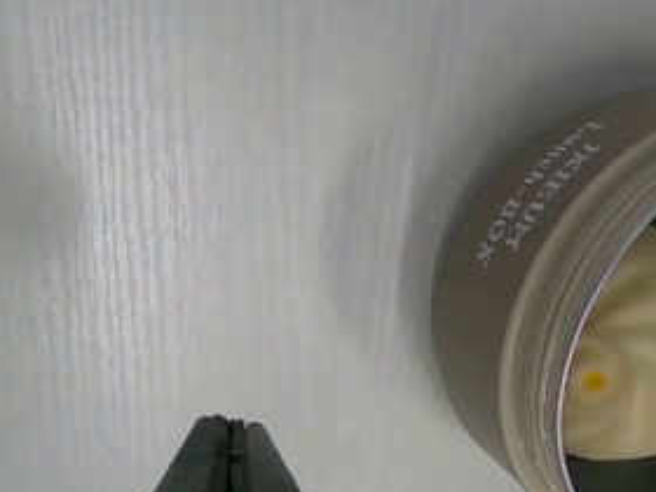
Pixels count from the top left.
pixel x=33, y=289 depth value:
205 millimeters
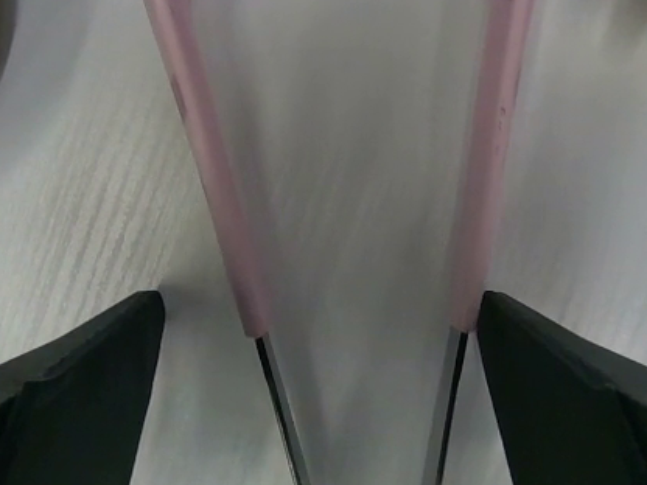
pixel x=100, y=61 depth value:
147 millimeters
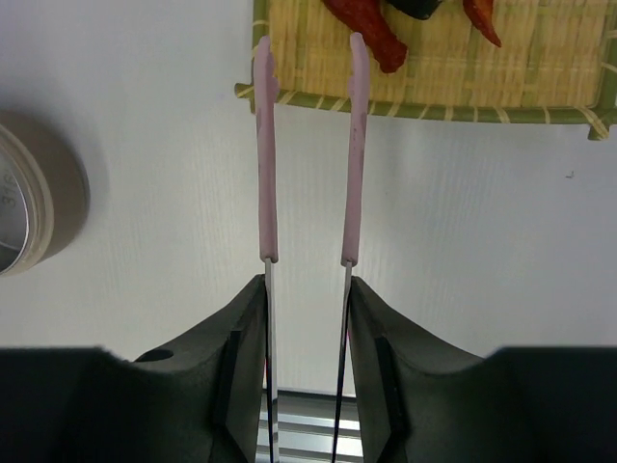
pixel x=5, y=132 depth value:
236 millimeters
